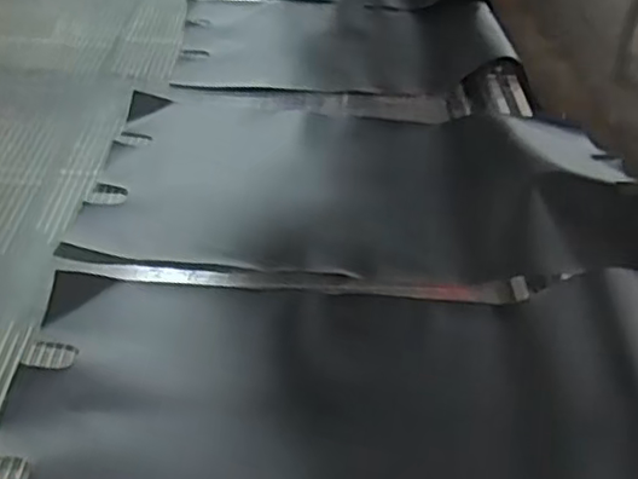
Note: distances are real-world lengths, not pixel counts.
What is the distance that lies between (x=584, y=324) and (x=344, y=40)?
2.389 feet

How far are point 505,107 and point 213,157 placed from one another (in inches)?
17.85

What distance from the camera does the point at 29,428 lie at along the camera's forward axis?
67.1cm

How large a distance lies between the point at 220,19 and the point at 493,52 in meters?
0.493

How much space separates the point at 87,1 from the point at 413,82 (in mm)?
669

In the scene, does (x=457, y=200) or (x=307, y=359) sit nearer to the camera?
(x=307, y=359)

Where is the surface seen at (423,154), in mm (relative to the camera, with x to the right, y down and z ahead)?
(138, -113, 961)

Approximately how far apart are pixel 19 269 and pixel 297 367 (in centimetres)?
32.4

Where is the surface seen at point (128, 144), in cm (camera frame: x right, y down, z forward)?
(-25.3, -12.7, 99.8)

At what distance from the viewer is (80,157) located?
37.90 inches

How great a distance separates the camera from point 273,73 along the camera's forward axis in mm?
1190

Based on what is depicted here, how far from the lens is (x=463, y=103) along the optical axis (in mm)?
1144

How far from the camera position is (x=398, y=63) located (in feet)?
3.846

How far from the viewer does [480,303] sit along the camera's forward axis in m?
0.815

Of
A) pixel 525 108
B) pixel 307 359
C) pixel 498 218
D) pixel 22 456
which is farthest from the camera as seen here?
pixel 525 108

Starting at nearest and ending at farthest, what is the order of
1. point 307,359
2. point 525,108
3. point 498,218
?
point 307,359
point 498,218
point 525,108

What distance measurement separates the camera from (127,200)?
36.10 inches

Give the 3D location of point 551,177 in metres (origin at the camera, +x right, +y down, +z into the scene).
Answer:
(0.287, -0.077, 0.890)

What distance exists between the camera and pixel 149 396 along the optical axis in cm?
70.6

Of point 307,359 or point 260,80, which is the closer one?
point 307,359

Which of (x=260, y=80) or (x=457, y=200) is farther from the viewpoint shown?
(x=260, y=80)

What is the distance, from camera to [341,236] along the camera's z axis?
880 millimetres

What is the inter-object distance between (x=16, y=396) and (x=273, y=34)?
2.610ft
